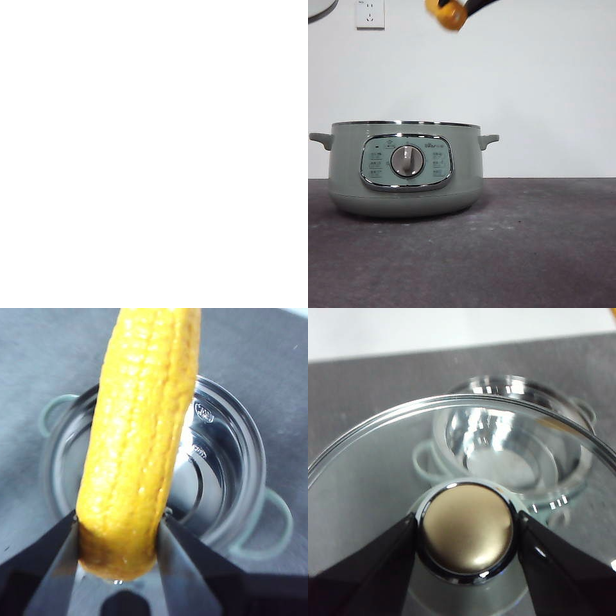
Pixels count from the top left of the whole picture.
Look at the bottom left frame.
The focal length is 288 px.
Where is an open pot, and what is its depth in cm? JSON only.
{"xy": [219, 475], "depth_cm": 37.0}
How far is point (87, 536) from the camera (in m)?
0.115
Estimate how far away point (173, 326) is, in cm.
10.5
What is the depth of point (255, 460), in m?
0.278
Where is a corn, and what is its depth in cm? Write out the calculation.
Position in the image: (136, 430)
Endpoints: (90, 431), (178, 448)
Size in pixels = √((178 − 90)² + (448 − 431)²) = 90 px
Physical size ≈ 3.5 cm
Depth = focal length × physical size / size in pixels = 288 × 3.5 / 90 = 11.2 cm
